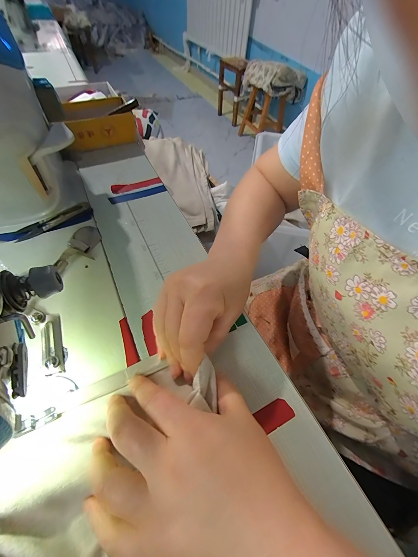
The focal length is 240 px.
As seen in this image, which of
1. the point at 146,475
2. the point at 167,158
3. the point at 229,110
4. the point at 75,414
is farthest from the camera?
the point at 229,110

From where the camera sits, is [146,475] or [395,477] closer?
[146,475]

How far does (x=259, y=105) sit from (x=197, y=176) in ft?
6.458

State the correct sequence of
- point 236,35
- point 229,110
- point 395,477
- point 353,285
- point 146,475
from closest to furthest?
1. point 146,475
2. point 353,285
3. point 395,477
4. point 236,35
5. point 229,110

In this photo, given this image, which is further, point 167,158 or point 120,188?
point 167,158

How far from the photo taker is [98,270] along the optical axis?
288 millimetres

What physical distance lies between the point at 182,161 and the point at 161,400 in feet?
2.475

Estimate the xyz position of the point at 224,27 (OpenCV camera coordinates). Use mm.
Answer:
(127, -2149, 1969)

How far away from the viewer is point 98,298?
27.1 centimetres

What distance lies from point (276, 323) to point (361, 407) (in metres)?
0.162

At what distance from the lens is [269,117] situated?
1.770 m

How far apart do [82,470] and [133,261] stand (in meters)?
0.203

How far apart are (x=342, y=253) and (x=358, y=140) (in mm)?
98

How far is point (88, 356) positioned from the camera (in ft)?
0.757

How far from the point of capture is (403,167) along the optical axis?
0.182 meters

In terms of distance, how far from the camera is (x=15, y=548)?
148mm

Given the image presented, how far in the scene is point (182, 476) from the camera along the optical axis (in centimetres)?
14.2

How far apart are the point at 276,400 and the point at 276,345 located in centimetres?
20.3

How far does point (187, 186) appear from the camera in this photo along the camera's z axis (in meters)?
0.694

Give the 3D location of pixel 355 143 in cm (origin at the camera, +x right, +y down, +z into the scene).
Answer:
(12.6, -11.6, 20.2)

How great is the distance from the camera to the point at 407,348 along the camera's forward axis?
0.630 feet

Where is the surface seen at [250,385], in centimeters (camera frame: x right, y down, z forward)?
(3.9, 9.9, 22.3)

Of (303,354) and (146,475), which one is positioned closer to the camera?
(146,475)
